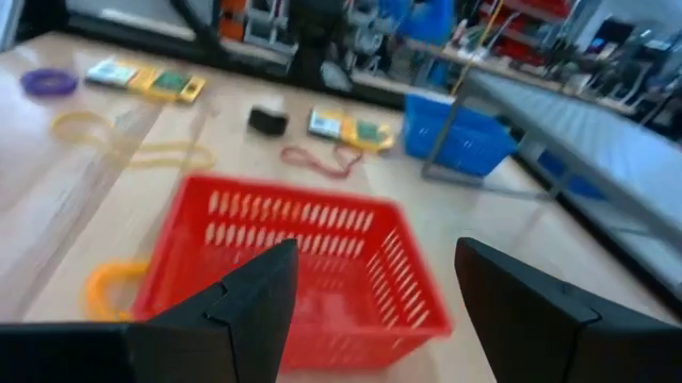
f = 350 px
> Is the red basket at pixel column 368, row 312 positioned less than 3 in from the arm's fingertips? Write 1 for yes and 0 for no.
0
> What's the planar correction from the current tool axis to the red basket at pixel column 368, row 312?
0.3 in right, 4.3 in down
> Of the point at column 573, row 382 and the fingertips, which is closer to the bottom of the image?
the point at column 573, row 382
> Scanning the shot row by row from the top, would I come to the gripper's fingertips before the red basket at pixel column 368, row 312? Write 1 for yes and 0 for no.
1
